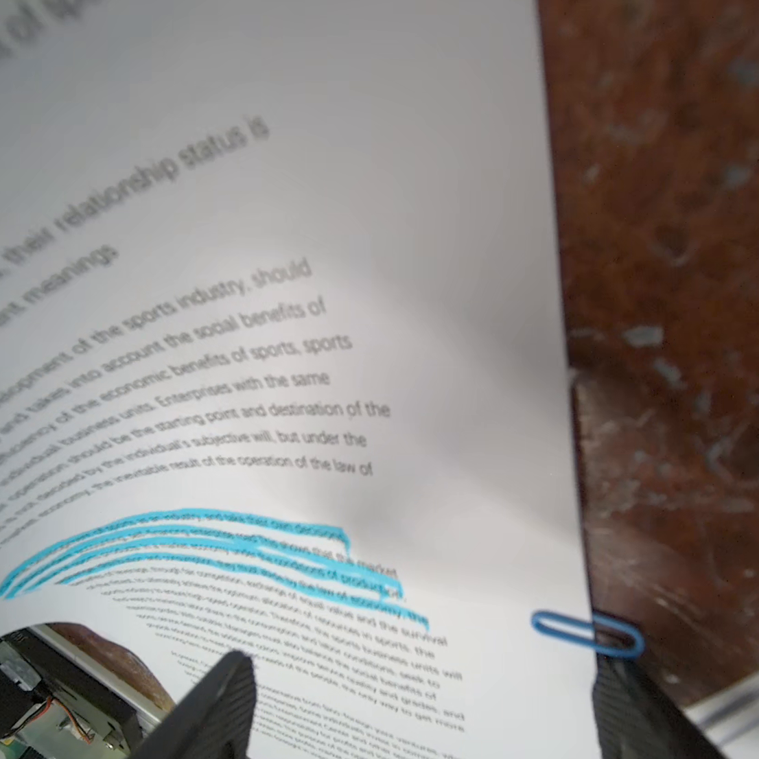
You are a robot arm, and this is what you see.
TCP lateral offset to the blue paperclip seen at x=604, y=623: Right: 3.4 cm
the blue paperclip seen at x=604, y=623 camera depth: 8.9 cm
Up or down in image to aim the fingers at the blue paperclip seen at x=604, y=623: Up
